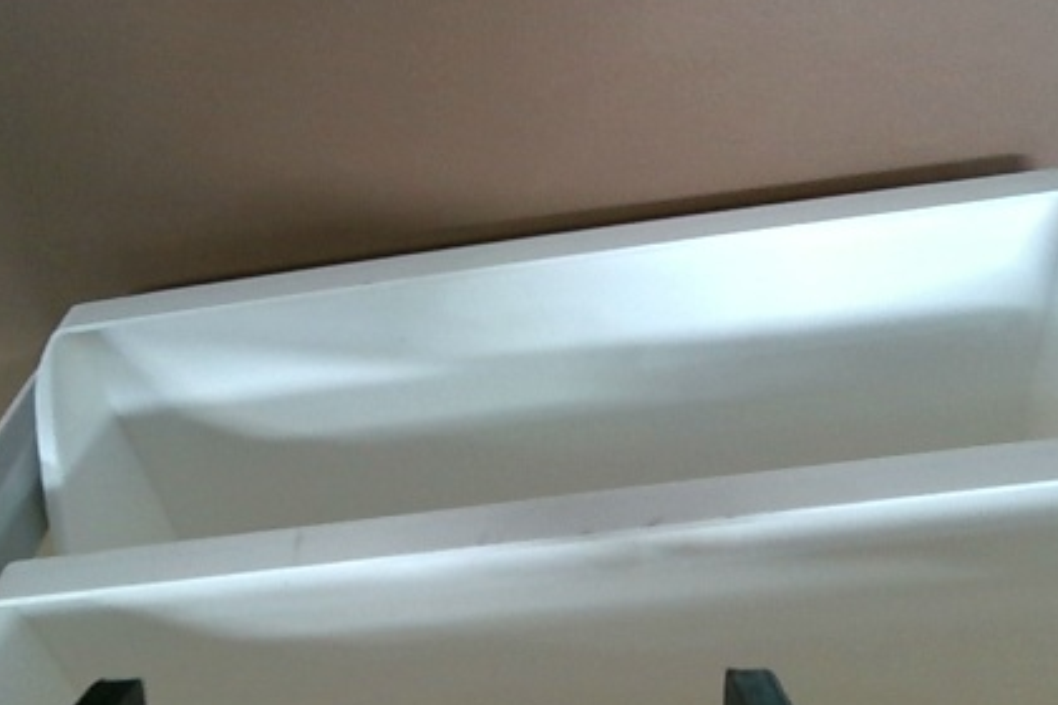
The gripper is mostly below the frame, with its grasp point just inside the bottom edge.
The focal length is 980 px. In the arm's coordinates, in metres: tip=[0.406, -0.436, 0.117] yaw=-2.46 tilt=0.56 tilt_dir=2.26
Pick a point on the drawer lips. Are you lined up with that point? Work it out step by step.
Drawer lips: pixel (570, 540)
Going straight down, the gripper lands at: (440, 694)
Gap right in the picture ~ 0.024 m
Gap up in the picture ~ 0.001 m
Picture right, in the arm's axes = (cos(yaw), sin(yaw)) = (cos(-2.46), sin(-2.46)) = (-0.777, -0.630)
Picture up, in the arm's axes = (-sin(yaw), cos(yaw)) = (0.630, -0.777)
Move = gap right * picture right + gap up * picture up = 0.024 * (-0.777, -0.630) + 0.001 * (0.630, -0.777) = (-0.018, -0.016) m
New position = tip + move = (0.406, -0.436) + (-0.018, -0.016) = (0.388, -0.452) m
Distance to move = sqrt((-0.018)**2 + (-0.016)**2) = 0.024 m
Lined up (within 0.02 m)? 0.024 >= 0.02, so no
